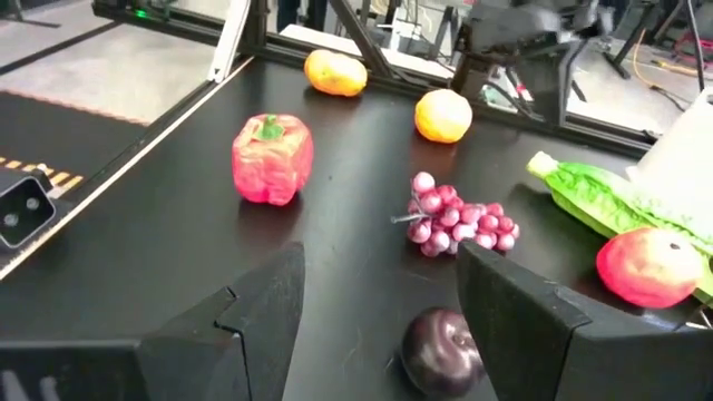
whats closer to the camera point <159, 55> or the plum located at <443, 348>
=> the plum located at <443, 348>
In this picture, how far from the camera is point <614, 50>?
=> 397.6 cm
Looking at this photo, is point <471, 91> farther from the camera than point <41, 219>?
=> yes
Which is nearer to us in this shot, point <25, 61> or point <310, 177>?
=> point <310, 177>
